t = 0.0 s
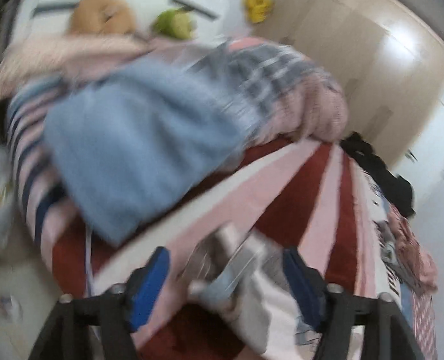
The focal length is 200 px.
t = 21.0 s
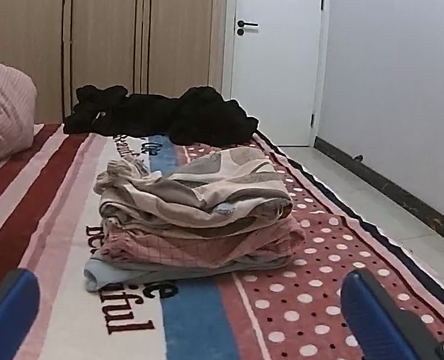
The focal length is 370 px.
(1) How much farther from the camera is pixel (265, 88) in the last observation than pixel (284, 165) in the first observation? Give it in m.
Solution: 2.470 m
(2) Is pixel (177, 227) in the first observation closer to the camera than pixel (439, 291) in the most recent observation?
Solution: yep
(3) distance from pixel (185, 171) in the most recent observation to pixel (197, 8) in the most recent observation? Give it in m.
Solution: about 1.769 m
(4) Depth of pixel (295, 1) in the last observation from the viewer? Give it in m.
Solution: about 2.703 m
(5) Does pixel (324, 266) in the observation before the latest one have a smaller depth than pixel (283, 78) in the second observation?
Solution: yep
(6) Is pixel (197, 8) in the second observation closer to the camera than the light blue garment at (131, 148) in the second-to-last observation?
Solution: nope
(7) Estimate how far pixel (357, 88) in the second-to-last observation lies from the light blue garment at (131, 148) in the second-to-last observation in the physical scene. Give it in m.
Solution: about 2.169 m
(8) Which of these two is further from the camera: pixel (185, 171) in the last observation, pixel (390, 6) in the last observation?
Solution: pixel (390, 6) in the last observation
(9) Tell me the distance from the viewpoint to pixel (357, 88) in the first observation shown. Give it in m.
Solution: about 1.488 m
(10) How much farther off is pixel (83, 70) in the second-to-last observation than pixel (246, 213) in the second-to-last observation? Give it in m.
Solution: about 0.048 m
